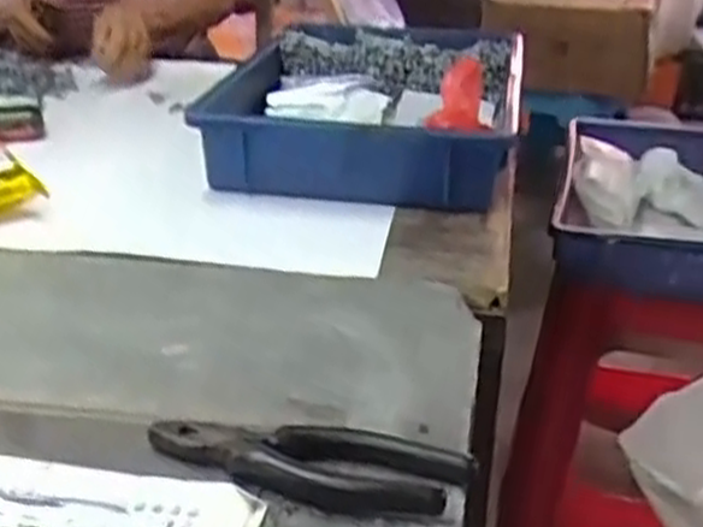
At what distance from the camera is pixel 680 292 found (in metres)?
1.009

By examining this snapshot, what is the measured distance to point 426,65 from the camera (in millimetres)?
1201

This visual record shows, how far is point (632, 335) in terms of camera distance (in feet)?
3.648

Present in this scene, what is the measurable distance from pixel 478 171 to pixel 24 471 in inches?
19.28

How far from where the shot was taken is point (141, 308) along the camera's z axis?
2.160 ft

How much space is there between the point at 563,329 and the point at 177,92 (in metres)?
0.637

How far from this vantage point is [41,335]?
2.024 feet

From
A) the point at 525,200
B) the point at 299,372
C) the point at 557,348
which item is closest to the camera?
the point at 299,372

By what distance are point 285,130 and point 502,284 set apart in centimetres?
26.4

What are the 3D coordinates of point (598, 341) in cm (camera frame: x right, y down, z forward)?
(29.8, 9.3, 113.0)

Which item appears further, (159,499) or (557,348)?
(557,348)

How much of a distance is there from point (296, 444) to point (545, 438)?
87.2 cm

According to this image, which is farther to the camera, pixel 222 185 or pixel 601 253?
pixel 601 253

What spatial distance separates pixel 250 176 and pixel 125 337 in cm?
29.2

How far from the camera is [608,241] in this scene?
0.981 meters

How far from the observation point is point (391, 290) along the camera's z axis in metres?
0.669

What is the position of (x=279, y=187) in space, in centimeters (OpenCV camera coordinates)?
(-6.6, -7.1, 87.2)

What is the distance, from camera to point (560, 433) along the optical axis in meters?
1.280

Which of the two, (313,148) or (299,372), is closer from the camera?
(299,372)

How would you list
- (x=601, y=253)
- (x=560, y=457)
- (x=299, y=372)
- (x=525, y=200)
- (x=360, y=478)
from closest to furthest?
(x=360, y=478) → (x=299, y=372) → (x=601, y=253) → (x=560, y=457) → (x=525, y=200)

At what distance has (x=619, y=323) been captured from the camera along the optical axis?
3.595 feet

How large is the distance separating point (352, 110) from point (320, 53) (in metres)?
0.190

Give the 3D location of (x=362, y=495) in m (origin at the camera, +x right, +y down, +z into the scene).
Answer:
(0.006, 0.111, 0.452)
